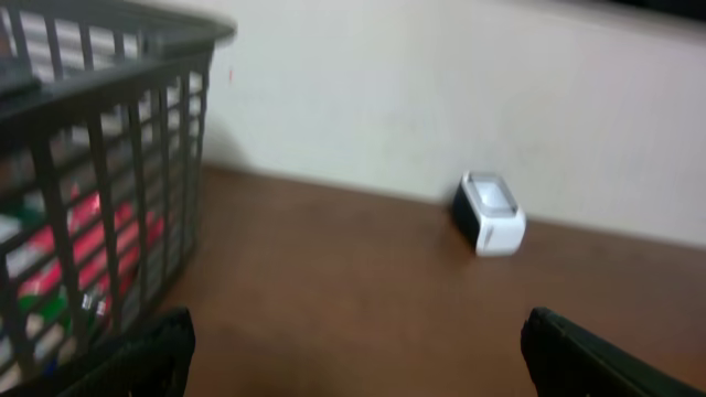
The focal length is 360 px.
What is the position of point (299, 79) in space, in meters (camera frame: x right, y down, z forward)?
(-0.089, -0.189, 0.569)

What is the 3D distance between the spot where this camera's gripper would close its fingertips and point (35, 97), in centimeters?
16.7

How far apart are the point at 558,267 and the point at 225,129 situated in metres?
0.60

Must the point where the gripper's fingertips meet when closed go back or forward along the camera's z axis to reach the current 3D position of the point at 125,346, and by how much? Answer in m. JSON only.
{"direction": "back", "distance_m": 0.023}

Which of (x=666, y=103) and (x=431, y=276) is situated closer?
(x=431, y=276)

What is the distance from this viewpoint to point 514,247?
0.57 m

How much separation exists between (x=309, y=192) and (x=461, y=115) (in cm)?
29.0

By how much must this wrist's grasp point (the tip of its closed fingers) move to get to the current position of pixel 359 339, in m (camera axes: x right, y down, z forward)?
(0.005, 0.120, 0.298)

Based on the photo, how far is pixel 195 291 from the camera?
0.41m

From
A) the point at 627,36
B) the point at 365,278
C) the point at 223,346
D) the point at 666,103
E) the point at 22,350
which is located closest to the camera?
the point at 22,350

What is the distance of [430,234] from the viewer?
0.59 m

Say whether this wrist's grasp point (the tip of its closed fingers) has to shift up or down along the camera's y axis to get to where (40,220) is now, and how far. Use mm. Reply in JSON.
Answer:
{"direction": "up", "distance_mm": 23}

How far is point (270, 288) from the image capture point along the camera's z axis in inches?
17.01

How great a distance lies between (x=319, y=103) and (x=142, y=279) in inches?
14.90

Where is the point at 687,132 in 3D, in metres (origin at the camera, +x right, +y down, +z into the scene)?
(0.572, -0.114, 0.610)

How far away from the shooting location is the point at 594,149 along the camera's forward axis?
0.63 m

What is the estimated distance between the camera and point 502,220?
21.25 inches

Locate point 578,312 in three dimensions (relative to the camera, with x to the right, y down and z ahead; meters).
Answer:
(0.308, 0.157, 0.490)

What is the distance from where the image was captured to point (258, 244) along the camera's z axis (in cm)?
49.3

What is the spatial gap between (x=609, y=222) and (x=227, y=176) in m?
0.74

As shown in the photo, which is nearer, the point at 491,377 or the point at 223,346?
the point at 223,346

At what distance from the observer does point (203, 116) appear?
1.122 ft

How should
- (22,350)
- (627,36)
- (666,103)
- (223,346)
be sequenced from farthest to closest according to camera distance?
1. (666,103)
2. (627,36)
3. (223,346)
4. (22,350)

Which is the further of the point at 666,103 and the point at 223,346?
the point at 666,103

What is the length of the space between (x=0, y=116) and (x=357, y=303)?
0.37 meters

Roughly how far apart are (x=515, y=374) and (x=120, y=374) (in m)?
0.42

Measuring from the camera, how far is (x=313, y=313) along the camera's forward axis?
0.41 metres
